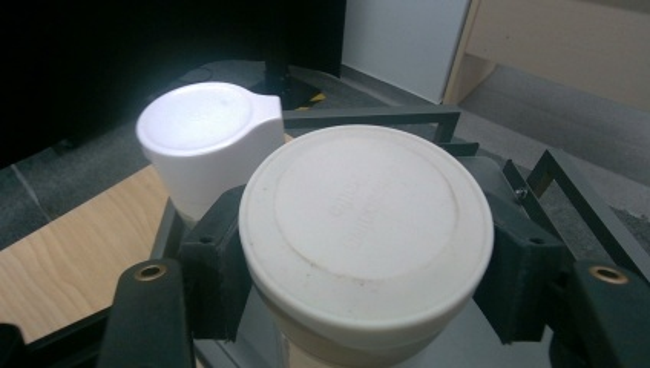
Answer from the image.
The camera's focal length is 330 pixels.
Question: How much distance separates the camera from the surface at (460,39) (inches)?
Answer: The depth of the surface at (460,39) is 55.3 in.

Question: Depth of the surface at (89,281) minus depth of the surface at (492,305) (inches)?
Answer: The difference in camera distance, the surface at (89,281) minus the surface at (492,305), is 11.5 in.

Question: Depth reading at the surface at (354,275) (inches)?
Answer: The camera is separated from the surface at (354,275) by 2.6 in.

Question: What is the distance between the surface at (351,186) and the surface at (85,351), measured point to point (inches)?
Answer: The actual distance between the surface at (351,186) and the surface at (85,351) is close to 2.5 in.

Question: does the surface at (85,351) exceed 4 in in distance from the camera
Return a boolean.
Answer: false

Question: Of the surface at (351,186) and the surface at (124,197), is the latter farther from the camera? Return a boolean.
Answer: true

